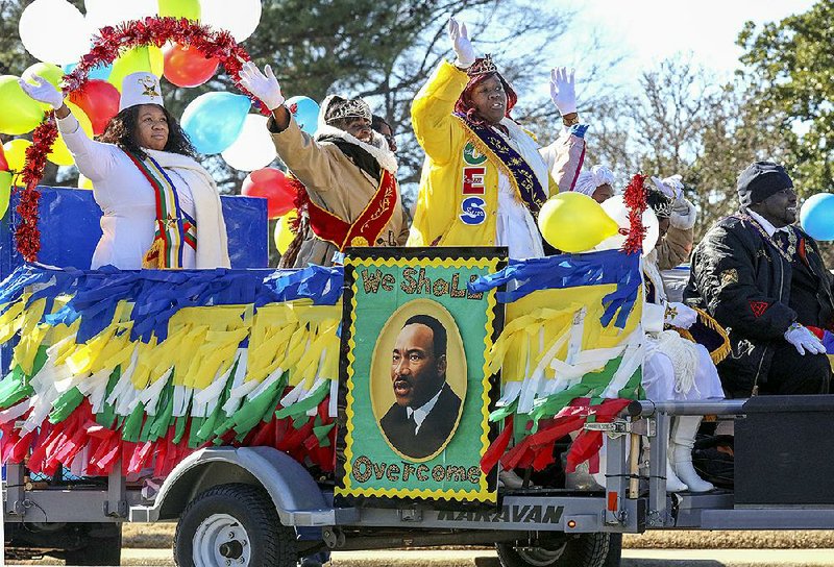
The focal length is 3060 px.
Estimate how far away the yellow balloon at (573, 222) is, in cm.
1193.0
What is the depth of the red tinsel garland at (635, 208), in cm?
1123.4
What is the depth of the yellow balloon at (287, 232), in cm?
1875.0
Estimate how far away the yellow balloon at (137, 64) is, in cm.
1588.3
